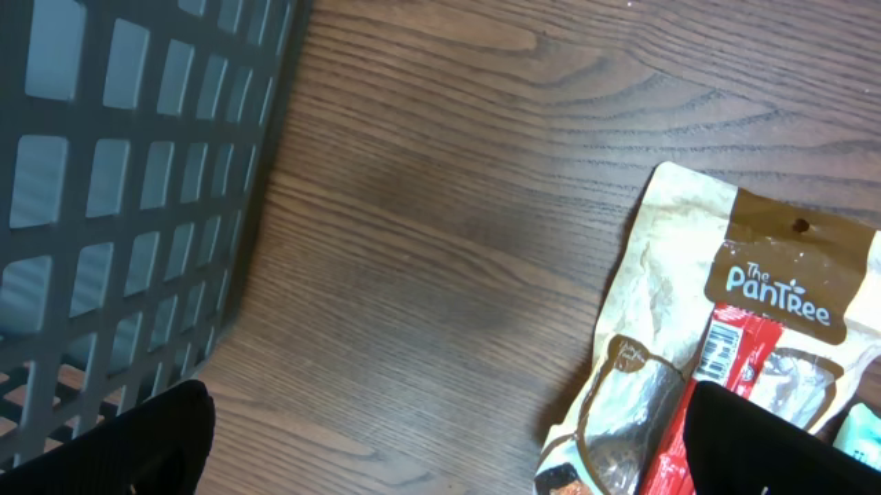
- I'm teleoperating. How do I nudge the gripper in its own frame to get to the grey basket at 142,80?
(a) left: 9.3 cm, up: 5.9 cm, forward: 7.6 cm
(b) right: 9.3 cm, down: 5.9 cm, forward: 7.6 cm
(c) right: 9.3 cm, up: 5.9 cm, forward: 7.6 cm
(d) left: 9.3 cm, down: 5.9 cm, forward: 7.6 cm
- a
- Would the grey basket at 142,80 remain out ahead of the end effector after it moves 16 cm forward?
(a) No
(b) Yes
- a
